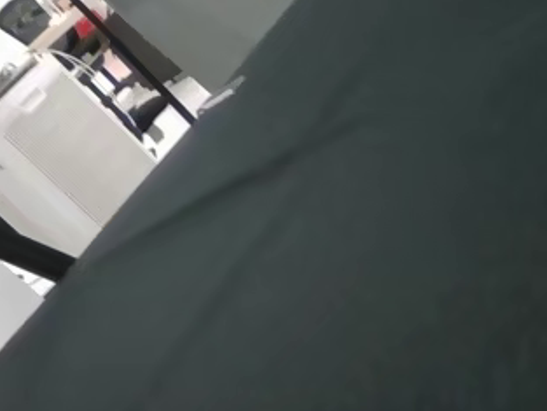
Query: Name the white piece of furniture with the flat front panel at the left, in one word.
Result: Cabinet
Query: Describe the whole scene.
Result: A large, dark grey surface fills most of the tilted, blurry view. In the upper left there is a cluttered indoor area with white furniture, dark bars and various small items.
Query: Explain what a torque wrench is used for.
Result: A torque wrench is used to tighten bolts or nuts to a specific torque.
Query: Is the surface at (430,240) out past 50 centimeters from the camera?
Result: no
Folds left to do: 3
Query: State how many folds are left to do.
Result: 3 folds
